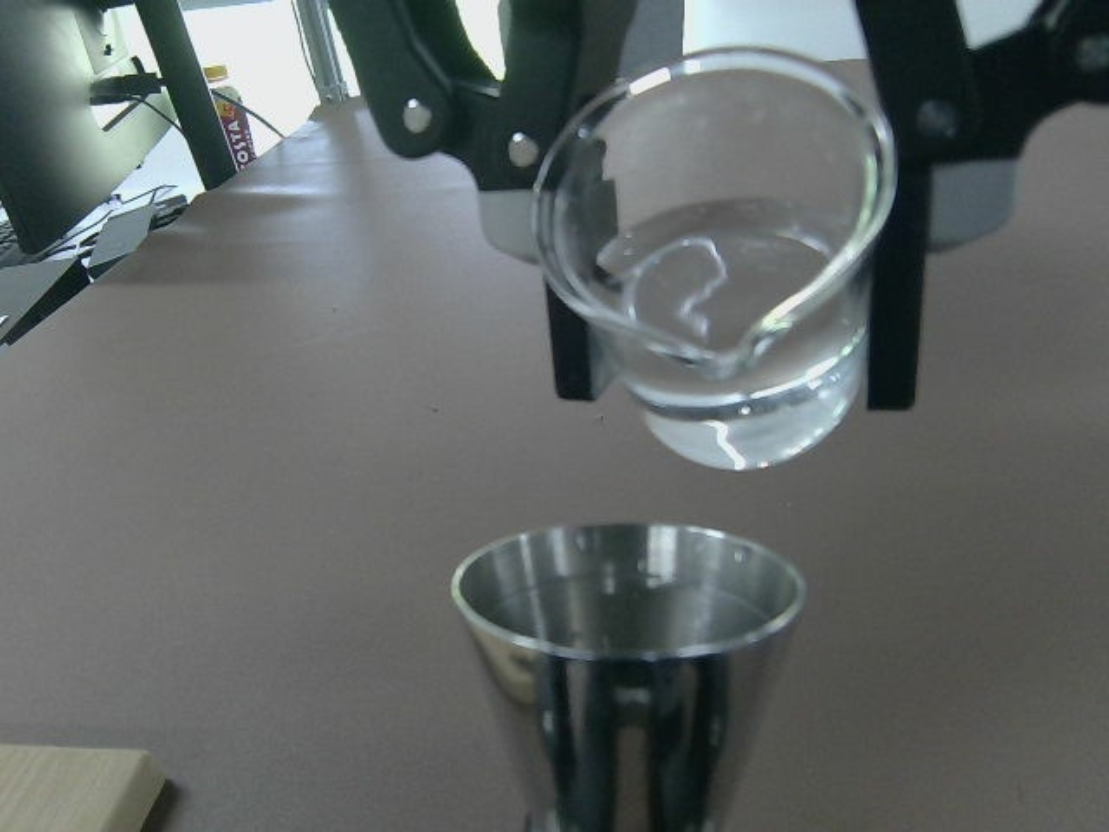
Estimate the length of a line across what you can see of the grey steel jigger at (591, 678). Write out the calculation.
Actual size: about 3.7 cm
Opposite edges: (487, 678), (768, 678)
Size in pixels = 768 - 487 = 281 px
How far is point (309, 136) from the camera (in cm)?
100.4
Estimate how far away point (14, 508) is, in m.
0.42
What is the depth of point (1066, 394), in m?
0.41
